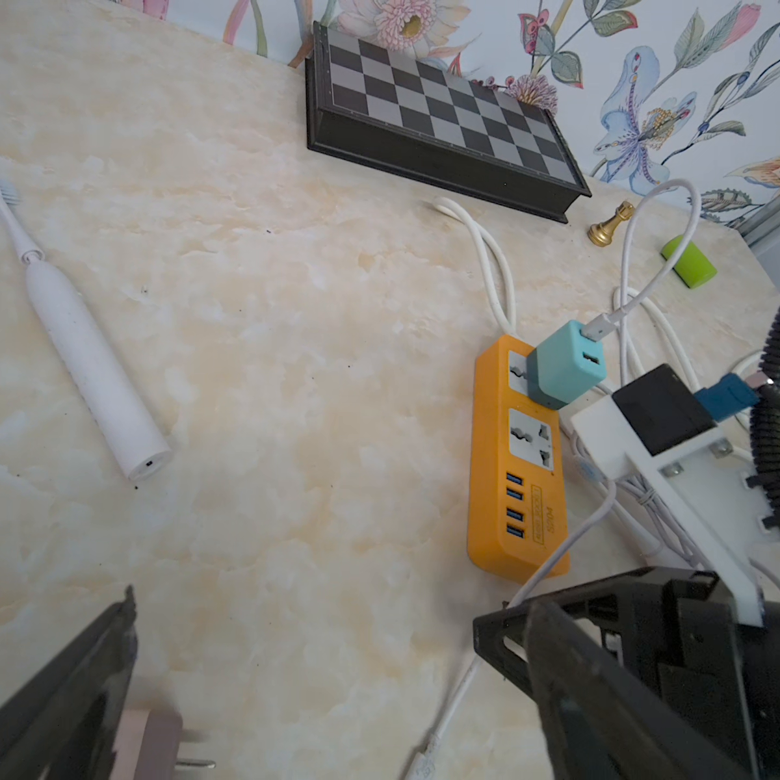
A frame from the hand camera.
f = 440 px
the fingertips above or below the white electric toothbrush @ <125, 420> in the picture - below
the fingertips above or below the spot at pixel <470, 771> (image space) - above
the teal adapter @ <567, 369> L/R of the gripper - right
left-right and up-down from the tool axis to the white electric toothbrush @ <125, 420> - 105 mm to the left / 28 mm down
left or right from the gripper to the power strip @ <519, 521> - right
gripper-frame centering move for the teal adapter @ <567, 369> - 150 mm to the right / 33 mm down
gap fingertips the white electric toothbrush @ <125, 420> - 166 mm
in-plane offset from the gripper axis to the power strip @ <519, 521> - 108 mm to the right / 96 mm down
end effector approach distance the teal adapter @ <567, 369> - 191 mm
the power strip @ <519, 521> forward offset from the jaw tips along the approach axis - 130 mm
